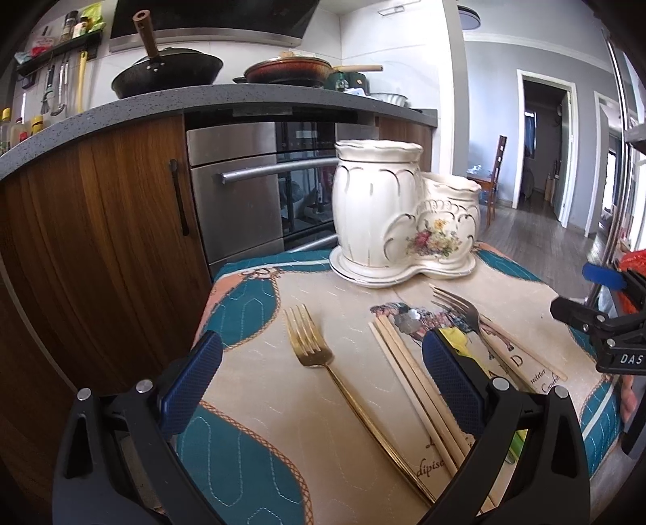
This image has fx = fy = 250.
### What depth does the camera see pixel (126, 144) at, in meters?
approximately 0.303 meters

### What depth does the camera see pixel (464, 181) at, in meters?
approximately 0.255 meters

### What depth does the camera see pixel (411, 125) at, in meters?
approximately 0.836 meters

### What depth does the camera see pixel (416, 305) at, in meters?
approximately 0.242 meters

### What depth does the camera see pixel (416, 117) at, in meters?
approximately 0.801 meters

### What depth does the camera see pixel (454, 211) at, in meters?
approximately 0.223 meters

